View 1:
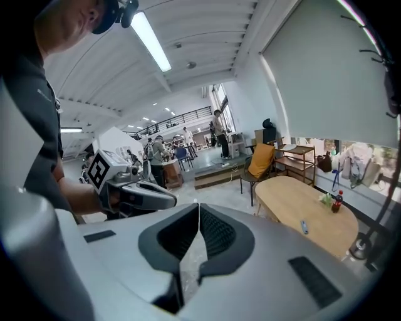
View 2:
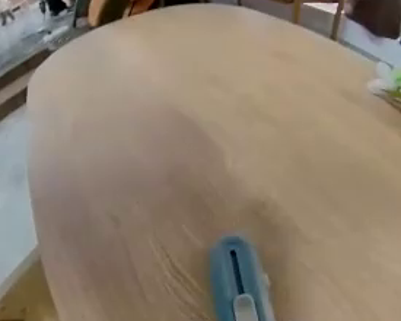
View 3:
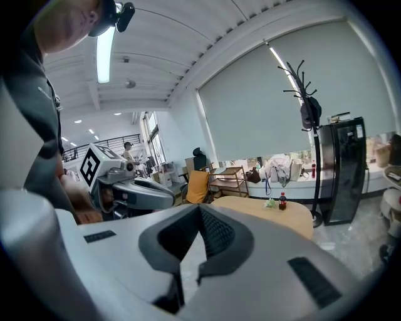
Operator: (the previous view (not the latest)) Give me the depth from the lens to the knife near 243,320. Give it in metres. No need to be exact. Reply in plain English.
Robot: 0.1 m or so.
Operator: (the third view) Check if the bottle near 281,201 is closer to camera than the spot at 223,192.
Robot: Yes.
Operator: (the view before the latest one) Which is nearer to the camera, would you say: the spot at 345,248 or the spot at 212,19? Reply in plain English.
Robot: It's the spot at 345,248.
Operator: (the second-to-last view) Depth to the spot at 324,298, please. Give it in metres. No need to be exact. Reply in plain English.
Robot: The camera is 0.1 m from the spot at 324,298.
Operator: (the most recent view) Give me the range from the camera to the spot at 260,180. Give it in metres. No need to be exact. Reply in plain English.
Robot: It's roughly 1.4 m from the lens.
